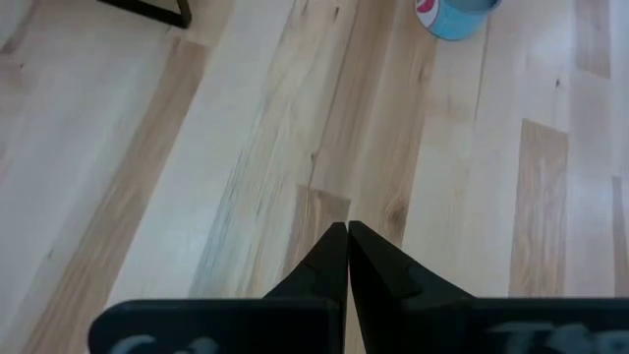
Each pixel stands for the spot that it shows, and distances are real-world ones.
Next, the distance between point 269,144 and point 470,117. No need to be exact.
170 mm
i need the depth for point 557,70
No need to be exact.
298 mm
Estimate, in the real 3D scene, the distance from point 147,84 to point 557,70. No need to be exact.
359 mm
